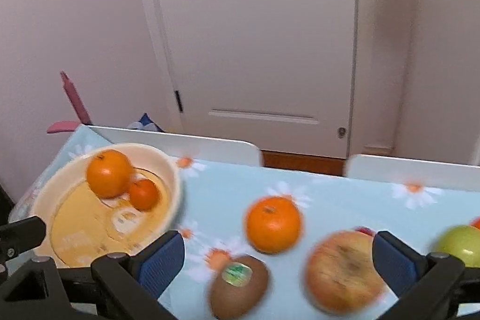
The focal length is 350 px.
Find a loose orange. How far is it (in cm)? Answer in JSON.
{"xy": [274, 224], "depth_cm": 32.4}
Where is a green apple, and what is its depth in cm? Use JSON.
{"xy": [462, 245], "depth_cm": 27.7}
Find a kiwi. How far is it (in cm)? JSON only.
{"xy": [239, 289], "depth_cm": 27.7}
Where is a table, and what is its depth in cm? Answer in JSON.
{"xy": [337, 189], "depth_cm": 40.2}
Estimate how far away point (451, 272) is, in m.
0.080
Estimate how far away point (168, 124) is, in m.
1.600
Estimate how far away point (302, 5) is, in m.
1.143
